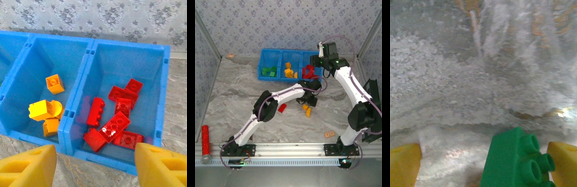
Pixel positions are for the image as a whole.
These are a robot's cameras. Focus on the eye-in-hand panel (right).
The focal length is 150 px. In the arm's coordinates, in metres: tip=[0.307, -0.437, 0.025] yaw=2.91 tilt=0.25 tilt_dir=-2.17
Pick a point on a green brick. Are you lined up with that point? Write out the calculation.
Green brick: pixel (517, 164)
Where the gripper would land: (482, 151)
Error right in the image ≈ 0.013 m
Error up in the image ≈ 0.012 m (measured parallel to the ground, though from here the point appears below the landing spot)
Image right, in the arm's axes = (cos(yaw), sin(yaw)) = (cos(2.91), sin(2.91)) = (-0.973, 0.230)
Image up, in the arm's axes = (-sin(yaw), cos(yaw)) = (-0.230, -0.973)
Move = error right × image right + error up × image up = 0.013 × (-0.973, 0.230) + 0.012 × (-0.230, -0.973) = (-0.015, -0.009) m
Target = tip + move = (0.307, -0.437) + (-0.015, -0.009) = (0.292, -0.446) m
Distance to move = √((-0.015)² + (-0.009)²) = 0.017 m
Lined up (within 0.02 m)? 0.017 < 0.02, so yes
